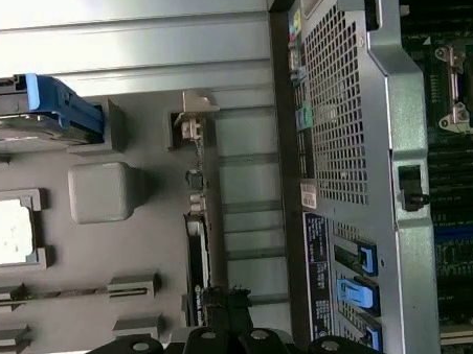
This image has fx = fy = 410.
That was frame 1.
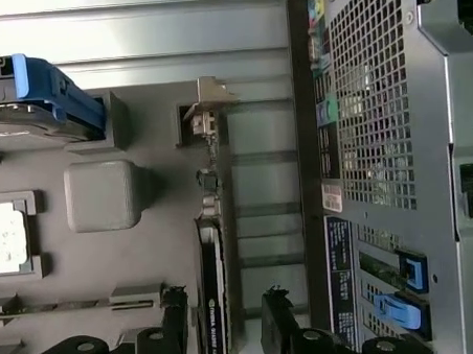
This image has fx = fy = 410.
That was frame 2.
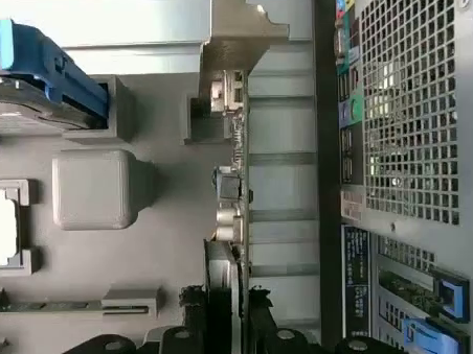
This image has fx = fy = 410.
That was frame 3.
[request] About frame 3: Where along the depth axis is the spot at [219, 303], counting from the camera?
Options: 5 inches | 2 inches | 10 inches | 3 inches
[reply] 5 inches
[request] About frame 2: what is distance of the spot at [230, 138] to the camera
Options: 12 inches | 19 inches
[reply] 12 inches
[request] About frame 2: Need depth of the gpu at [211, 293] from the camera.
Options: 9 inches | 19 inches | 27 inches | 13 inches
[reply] 9 inches
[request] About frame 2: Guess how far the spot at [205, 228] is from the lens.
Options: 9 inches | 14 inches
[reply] 9 inches
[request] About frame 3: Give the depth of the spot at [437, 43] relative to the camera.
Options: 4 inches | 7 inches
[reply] 7 inches
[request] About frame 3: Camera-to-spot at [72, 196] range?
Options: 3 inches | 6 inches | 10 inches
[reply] 6 inches
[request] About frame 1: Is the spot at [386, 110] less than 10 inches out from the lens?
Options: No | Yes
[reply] Yes
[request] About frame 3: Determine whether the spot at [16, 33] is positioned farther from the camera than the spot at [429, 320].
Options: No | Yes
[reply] No
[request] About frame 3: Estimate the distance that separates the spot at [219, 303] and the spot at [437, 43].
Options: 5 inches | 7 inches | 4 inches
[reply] 5 inches
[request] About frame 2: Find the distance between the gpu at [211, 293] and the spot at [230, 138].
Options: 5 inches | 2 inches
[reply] 5 inches
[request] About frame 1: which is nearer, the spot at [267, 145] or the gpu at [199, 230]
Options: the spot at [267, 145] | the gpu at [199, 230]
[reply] the gpu at [199, 230]
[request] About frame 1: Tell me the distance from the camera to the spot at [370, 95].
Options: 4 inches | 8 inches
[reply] 8 inches
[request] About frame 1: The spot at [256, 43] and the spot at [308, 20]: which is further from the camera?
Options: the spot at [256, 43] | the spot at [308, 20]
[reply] the spot at [256, 43]
